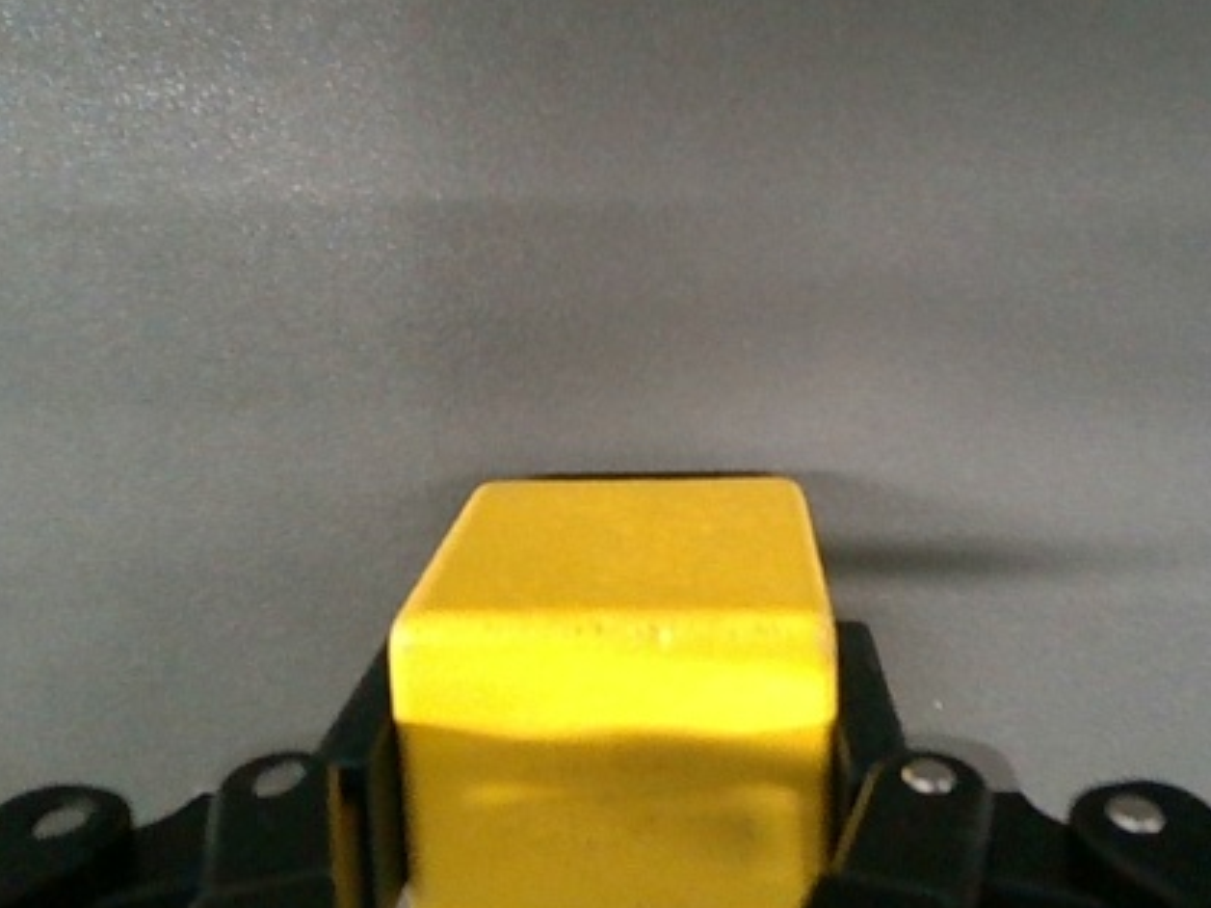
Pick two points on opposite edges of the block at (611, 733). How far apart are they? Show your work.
Physical size ≈ 4.8 cm
Edges: (400, 733), (833, 733)
Size in the image = 833 − 400 = 433 px
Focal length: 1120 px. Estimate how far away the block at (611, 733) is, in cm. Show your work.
Distance = focal length × physical size / size in the image = 1120 × 4.8 / 433 = 12.4 cm
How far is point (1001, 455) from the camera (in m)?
0.178
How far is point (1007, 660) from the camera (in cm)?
18.3
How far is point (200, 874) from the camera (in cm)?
10.2
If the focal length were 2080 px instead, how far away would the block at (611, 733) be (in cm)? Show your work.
Distance = focal length × physical size / size in the image = 2080 × 4.8 / 433 = 23.1 cm
